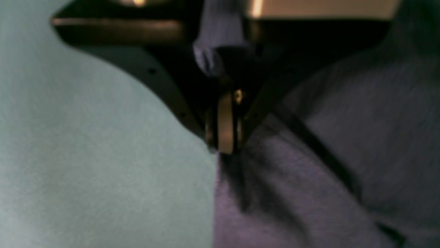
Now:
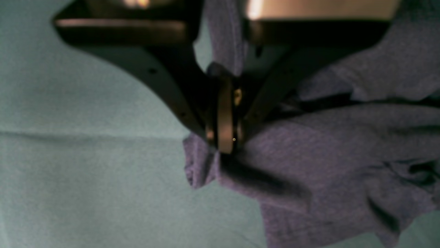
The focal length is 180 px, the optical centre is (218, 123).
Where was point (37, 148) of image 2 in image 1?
out of view
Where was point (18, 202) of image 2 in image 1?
out of view
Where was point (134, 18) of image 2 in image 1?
on the gripper
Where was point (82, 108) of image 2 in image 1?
out of view
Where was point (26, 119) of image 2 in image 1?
out of view
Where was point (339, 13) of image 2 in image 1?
on the gripper
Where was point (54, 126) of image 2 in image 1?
out of view
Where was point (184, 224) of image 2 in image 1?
[102, 79]
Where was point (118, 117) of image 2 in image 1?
out of view
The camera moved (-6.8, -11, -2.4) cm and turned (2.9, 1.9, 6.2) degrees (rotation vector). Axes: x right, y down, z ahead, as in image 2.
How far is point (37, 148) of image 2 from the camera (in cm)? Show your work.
Match in image 1: out of view, so can't triangulate
Estimated depth: about 15.3 cm
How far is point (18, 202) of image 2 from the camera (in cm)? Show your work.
Match in image 1: out of view, so can't triangulate
Estimated depth: about 15.6 cm
